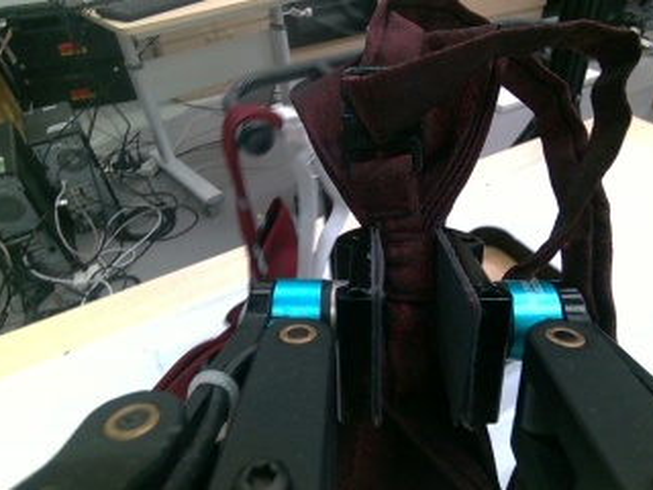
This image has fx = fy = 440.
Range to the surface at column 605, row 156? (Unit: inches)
Roughly 3.6 in.
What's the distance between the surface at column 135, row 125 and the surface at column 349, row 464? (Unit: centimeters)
Roughly 246.5 cm.
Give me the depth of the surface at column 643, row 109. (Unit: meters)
Roughly 1.884 m.
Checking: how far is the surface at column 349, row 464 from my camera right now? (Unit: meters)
Roughly 0.083 m.
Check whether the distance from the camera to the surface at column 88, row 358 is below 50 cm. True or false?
True.
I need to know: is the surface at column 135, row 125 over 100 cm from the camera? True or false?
True.
